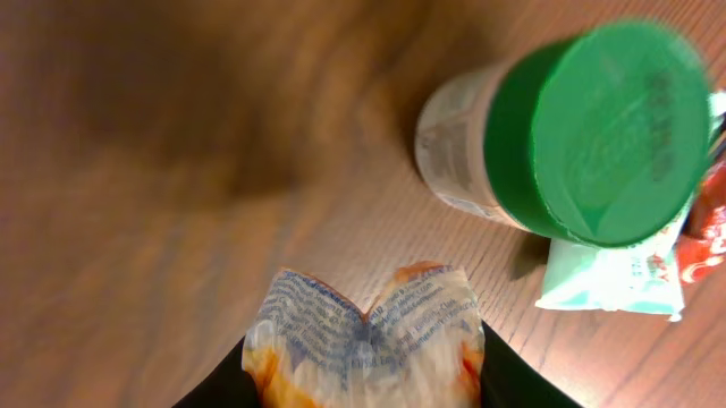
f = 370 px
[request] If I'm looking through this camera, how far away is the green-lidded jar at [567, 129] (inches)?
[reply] The depth is 4.1 in.
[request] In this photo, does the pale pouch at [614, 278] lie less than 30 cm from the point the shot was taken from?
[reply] yes
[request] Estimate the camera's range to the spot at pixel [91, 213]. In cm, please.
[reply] Roughly 15.9 cm.
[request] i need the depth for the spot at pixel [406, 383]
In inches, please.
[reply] 2.6 in or so.
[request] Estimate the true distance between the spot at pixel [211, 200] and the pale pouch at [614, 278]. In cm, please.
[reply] That's roughly 20.3 cm.
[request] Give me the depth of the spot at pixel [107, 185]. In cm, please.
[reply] It's 15.9 cm away.
